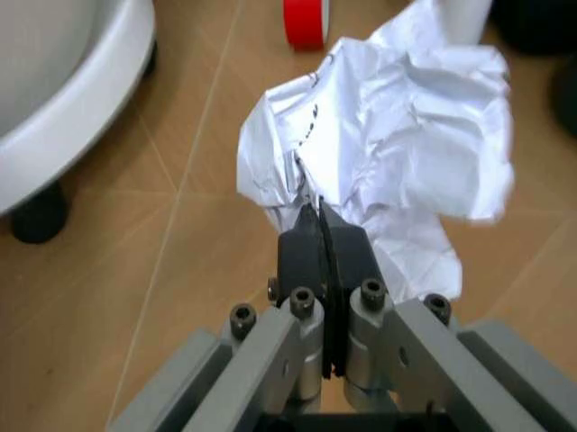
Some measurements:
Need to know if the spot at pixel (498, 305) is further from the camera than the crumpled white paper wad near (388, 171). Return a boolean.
true
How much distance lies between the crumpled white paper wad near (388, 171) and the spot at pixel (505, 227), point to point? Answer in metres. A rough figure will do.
0.22
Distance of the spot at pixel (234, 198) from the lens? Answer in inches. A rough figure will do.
14
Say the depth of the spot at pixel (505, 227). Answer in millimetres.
284
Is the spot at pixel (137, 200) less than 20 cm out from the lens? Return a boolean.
false
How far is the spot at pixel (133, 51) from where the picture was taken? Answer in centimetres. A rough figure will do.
37
